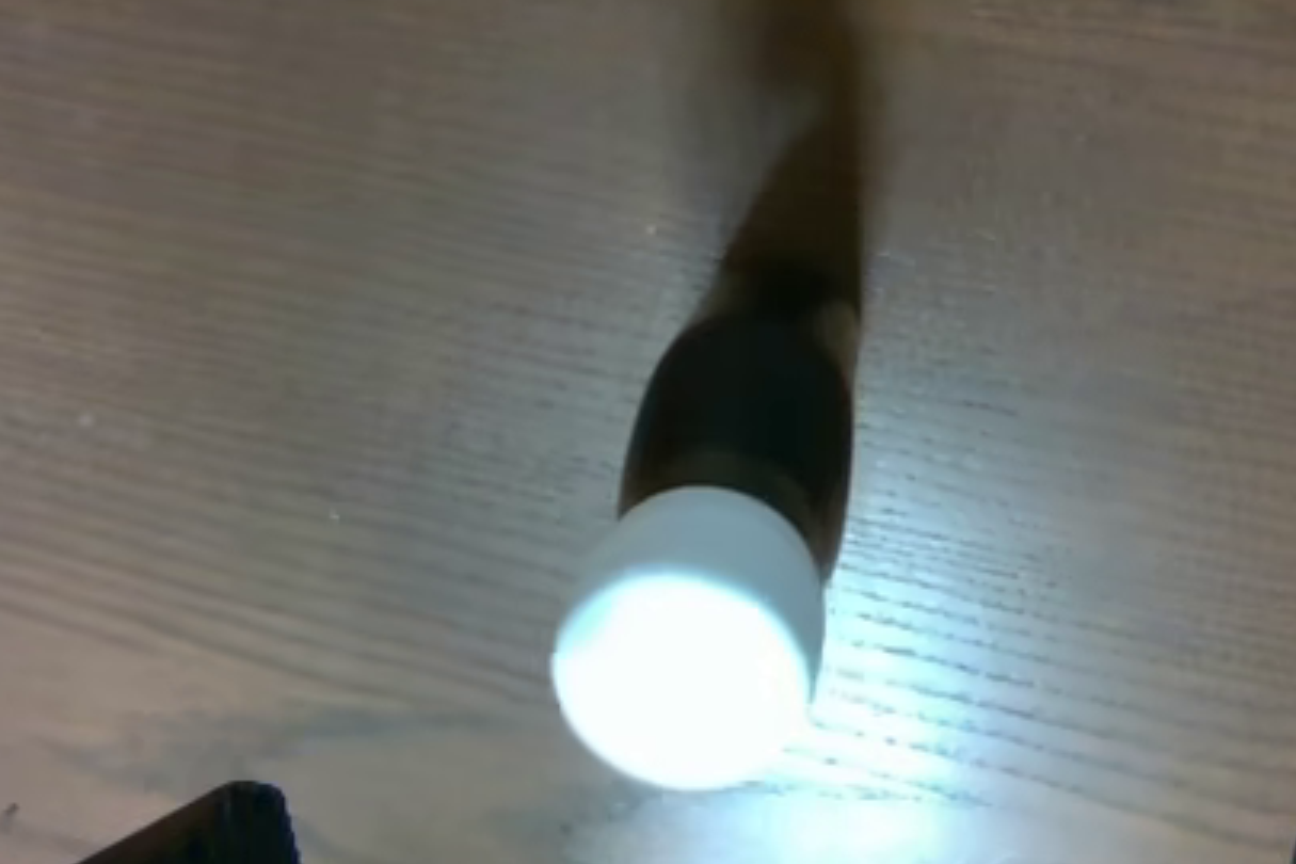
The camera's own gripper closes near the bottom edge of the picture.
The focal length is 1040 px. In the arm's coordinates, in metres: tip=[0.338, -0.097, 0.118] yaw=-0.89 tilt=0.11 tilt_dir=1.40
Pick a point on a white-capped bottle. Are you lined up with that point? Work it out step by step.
White-capped bottle: at (699, 577)
Where the gripper would land: (780, 701)
Offset right in the image ≈ -0.009 m
Offset up in the image ≈ 0.015 m
Image right, in the arm's axes = (cos(yaw), sin(yaw)) = (cos(-0.89), sin(-0.89)) = (0.629, -0.777)
Image up, in the arm's axes = (-sin(yaw), cos(yaw)) = (0.777, 0.629)
Move = offset right * image right + offset up * image up = -0.009 * (0.629, -0.777) + 0.015 * (0.777, 0.629) = (0.006, 0.016) m
New position = tip + move = (0.338, -0.097) + (0.006, 0.016) = (0.344, -0.081) m
Distance to move = sqrt(0.006^2 + 0.016^2) = 0.017 m
Lined up (within 0.02 m)? 0.017 < 0.02, so yes
